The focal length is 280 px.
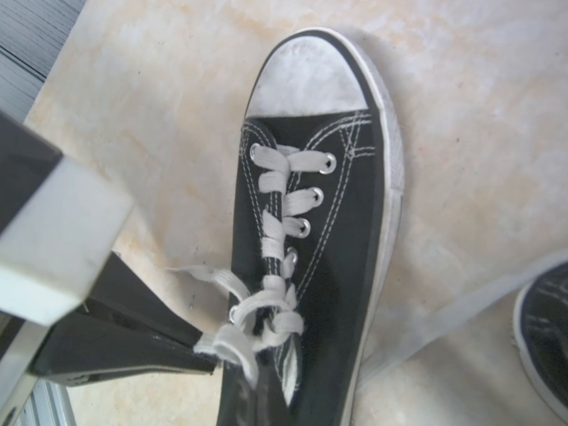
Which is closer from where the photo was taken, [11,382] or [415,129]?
[11,382]

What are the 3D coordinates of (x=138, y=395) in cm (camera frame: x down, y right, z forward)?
(13.0, -11.1, 20.2)

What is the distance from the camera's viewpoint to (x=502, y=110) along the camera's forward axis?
140 mm

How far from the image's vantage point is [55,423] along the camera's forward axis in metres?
0.236

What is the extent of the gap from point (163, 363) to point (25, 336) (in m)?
0.053

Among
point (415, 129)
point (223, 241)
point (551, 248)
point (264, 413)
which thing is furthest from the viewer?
point (223, 241)

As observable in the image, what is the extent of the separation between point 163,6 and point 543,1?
30.5 centimetres

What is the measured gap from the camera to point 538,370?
9.9cm

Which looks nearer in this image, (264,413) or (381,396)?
(264,413)

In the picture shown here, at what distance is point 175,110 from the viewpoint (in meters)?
0.244

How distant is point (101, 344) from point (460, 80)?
20.1 centimetres

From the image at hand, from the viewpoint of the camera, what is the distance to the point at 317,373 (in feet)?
0.414

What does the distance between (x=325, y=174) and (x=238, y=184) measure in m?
0.046

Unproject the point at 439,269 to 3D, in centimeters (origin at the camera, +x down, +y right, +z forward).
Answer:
(2.5, 7.2, 13.9)

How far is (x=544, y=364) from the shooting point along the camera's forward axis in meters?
0.095

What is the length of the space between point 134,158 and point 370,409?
0.261m

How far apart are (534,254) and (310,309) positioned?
0.095m

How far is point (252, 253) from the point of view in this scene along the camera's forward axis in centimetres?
13.6

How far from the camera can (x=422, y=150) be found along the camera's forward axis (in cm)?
15.1

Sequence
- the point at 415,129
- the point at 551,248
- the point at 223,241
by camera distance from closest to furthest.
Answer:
the point at 551,248, the point at 415,129, the point at 223,241

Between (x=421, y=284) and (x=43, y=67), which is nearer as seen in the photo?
(x=421, y=284)

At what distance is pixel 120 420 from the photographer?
0.206 metres

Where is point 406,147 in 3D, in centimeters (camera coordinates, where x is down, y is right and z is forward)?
(-3.2, 6.3, 15.5)
